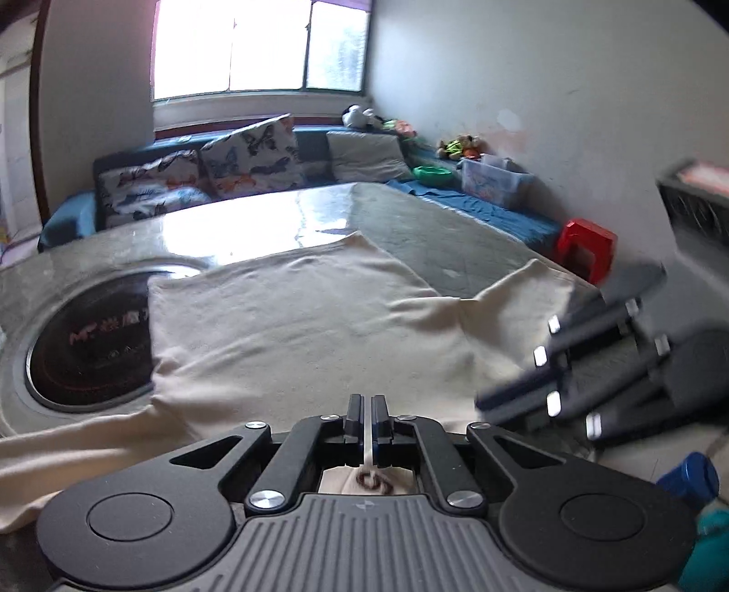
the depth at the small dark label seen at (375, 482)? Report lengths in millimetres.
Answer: 169mm.
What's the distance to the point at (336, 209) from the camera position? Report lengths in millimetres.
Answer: 592mm.
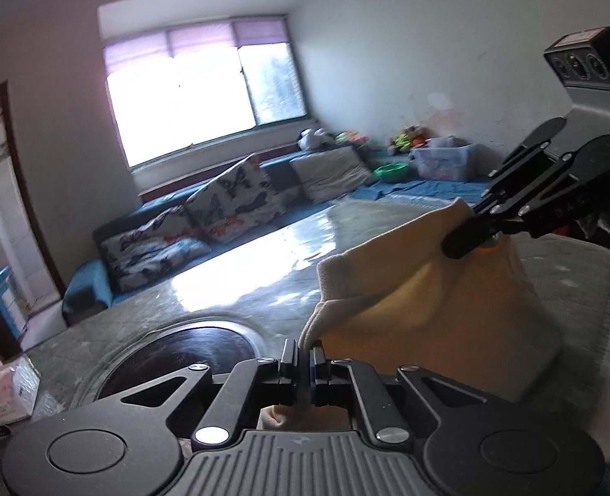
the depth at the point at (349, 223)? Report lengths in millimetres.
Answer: 669mm.
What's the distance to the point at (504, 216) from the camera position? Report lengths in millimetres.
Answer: 177mm.
